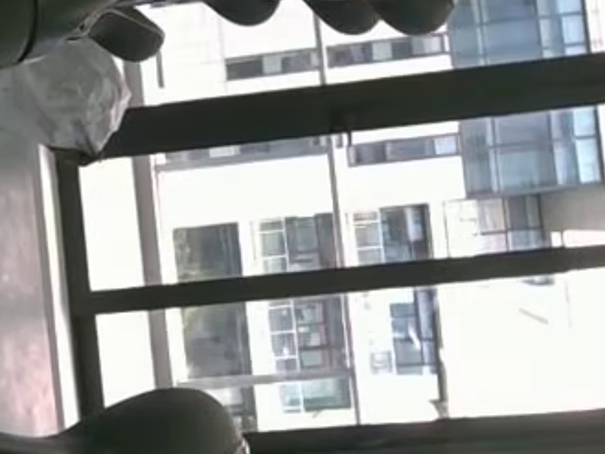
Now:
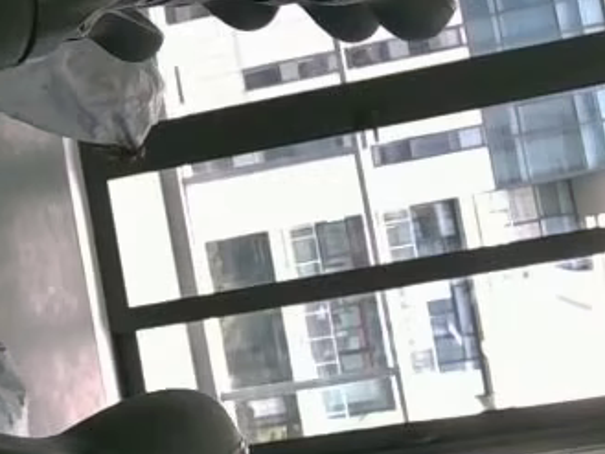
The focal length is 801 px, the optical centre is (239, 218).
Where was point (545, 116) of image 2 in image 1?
[520, 130]
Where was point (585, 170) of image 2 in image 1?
[555, 186]
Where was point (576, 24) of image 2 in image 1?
[558, 42]
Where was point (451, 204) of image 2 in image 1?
[421, 210]
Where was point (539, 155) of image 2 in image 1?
[511, 168]
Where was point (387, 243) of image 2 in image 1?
[354, 243]
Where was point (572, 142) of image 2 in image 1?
[545, 158]
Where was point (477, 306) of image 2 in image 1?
[438, 312]
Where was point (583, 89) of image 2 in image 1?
[558, 109]
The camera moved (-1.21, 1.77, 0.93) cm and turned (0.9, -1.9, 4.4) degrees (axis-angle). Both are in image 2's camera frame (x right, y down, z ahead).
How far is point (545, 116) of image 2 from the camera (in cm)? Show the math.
Match in image 1: (520, 130)
Lens distortion: small
Without the rotation = (520, 130) rotated by (-0.9, 1.9, -4.4) degrees = (542, 119)
Parallax in x = 542 - 545 = -3 px, too small to triangulate
Estimated depth: about 298.7 cm
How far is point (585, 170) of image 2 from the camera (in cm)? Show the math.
Match in image 1: (555, 186)
Lens distortion: small
Without the rotation = (555, 186) rotated by (-0.9, 1.9, -4.4) degrees = (583, 173)
Parallax in y = 173 - 170 = 3 px, too small to triangulate
Estimated depth: about 293.2 cm
